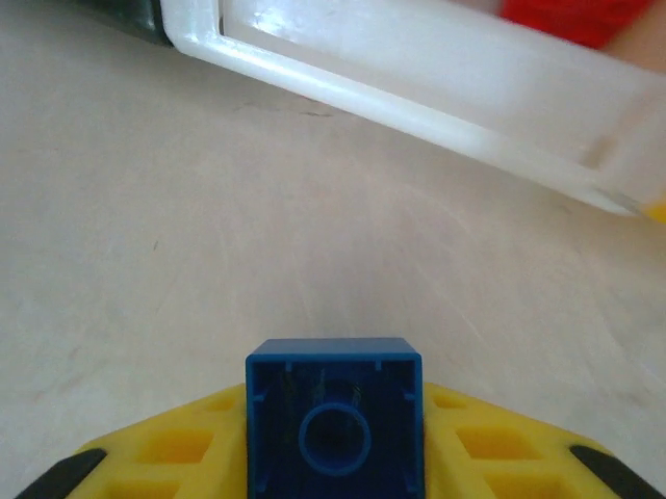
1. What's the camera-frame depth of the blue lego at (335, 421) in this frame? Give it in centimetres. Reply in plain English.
As far as I can tell, the blue lego at (335, 421) is 7.6 cm from the camera.
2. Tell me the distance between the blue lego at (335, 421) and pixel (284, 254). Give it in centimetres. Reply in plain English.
The direct distance between the blue lego at (335, 421) and pixel (284, 254) works out to 6.3 cm.
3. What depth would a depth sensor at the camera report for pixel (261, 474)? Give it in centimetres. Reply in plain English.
Relative to the camera, pixel (261, 474) sits at a depth of 7.3 cm.
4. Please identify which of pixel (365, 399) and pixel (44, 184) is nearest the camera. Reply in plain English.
Looking at pixel (365, 399) and pixel (44, 184), what sits nearer the lens is pixel (365, 399).
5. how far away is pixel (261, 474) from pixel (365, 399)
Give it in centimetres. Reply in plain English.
Pixel (365, 399) and pixel (261, 474) sit about 2.3 cm from each other.
